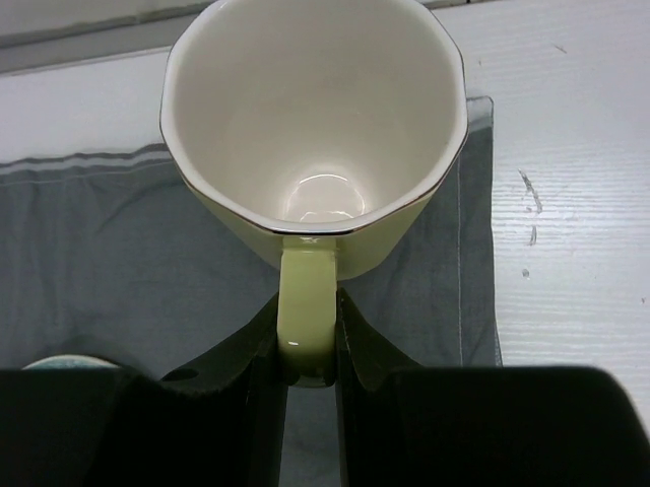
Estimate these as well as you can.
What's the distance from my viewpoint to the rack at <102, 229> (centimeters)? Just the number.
Rack not visible.

What's the distance between pixel <99, 255> and pixel <484, 191> (centimeters)? Just the number.
27.5

Find the distance between pixel <86, 130> and pixel <380, 124>. (in centimeters) Just the number.
26.9

